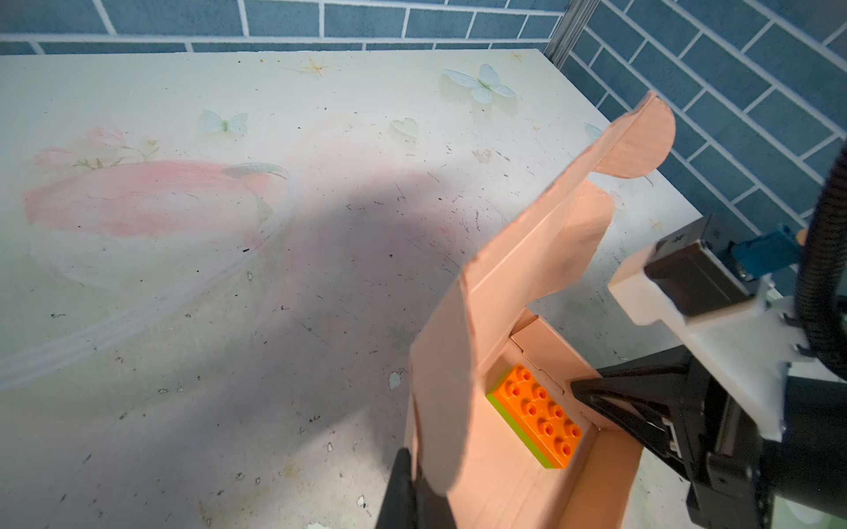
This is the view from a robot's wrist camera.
Input: Find the true width of the orange toy brick at pixel (548,432).
Output: 1.4 inches
Input: Work out how far the orange toy brick at pixel (548,432) is from the camera's viewpoint.
Output: 8.4 inches
